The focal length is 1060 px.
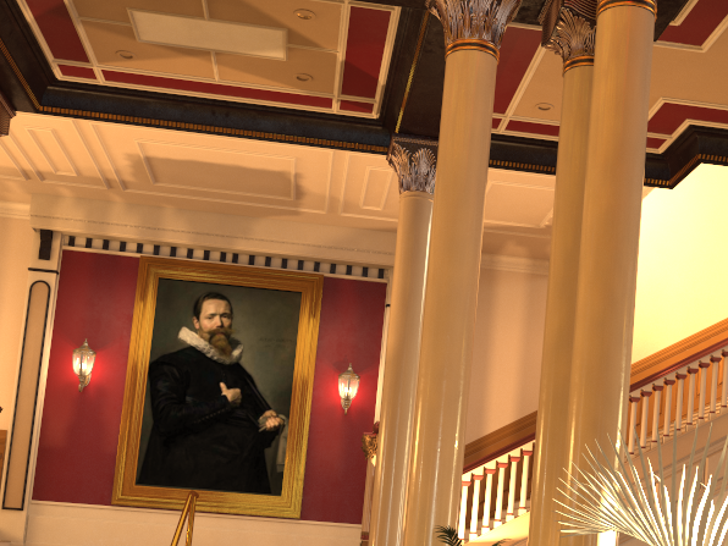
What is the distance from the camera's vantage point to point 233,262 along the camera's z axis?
1529cm

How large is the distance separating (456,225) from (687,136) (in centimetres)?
434

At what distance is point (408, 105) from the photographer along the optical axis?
32.2 ft

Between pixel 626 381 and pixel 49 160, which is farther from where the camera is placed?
pixel 49 160

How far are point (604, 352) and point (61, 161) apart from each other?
919cm

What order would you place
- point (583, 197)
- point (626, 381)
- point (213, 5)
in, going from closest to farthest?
point (626, 381)
point (583, 197)
point (213, 5)

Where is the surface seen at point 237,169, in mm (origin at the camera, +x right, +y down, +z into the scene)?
(-1509, -1200, 13196)

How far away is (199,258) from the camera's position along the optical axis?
1529 centimetres

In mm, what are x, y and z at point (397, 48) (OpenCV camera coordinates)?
(275, -1864, 9383)

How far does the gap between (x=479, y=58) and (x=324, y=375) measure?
820 cm

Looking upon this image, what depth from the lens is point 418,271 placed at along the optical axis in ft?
33.8

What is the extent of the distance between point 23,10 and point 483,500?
888 cm

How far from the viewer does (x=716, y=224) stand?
16148 mm

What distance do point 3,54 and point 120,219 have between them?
17.5 ft

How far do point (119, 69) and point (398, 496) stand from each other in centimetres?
477

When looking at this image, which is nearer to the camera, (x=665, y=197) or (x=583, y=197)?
(x=583, y=197)

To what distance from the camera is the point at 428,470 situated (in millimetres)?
6700

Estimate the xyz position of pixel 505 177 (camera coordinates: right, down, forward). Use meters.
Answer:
(1.64, -1.08, 12.57)

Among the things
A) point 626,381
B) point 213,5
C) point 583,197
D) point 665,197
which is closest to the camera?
point 626,381

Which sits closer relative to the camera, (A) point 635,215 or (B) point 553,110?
(A) point 635,215

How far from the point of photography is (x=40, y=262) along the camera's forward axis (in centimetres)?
1499

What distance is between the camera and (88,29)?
976 cm

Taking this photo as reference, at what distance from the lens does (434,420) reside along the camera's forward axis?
22.2ft
